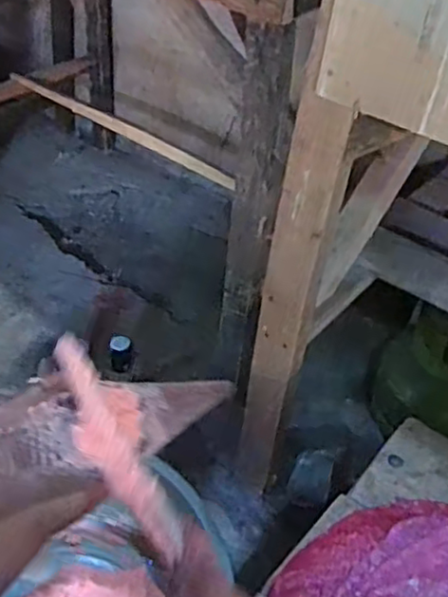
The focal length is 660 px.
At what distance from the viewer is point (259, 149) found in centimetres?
86.4

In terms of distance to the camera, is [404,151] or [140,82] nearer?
[404,151]

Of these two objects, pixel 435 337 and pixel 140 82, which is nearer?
pixel 435 337

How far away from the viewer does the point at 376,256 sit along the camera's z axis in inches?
37.74

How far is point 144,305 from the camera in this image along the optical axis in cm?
136.9

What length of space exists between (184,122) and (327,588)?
4.336ft

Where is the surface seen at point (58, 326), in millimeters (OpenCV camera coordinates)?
(-329, 59, 1293)

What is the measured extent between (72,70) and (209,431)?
3.764ft

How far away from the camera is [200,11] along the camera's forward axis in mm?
833

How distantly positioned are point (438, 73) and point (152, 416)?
369mm

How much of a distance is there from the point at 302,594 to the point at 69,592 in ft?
1.209

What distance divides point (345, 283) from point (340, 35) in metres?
0.382

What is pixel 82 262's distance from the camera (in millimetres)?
1472

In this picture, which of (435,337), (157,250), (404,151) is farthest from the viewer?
(157,250)

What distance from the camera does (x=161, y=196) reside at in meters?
1.722

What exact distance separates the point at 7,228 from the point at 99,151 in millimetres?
433

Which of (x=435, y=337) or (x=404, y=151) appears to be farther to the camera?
(x=435, y=337)

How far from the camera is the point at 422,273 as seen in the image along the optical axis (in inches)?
36.97

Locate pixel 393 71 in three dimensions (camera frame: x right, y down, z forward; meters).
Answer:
(0.144, -0.193, 0.586)

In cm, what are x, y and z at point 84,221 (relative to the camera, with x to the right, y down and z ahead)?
(-34.8, -18.7, 164.3)

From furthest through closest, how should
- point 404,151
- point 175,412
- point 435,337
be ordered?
point 435,337 → point 404,151 → point 175,412

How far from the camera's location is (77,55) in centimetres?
180.9

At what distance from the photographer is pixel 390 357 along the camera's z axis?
3.710 ft
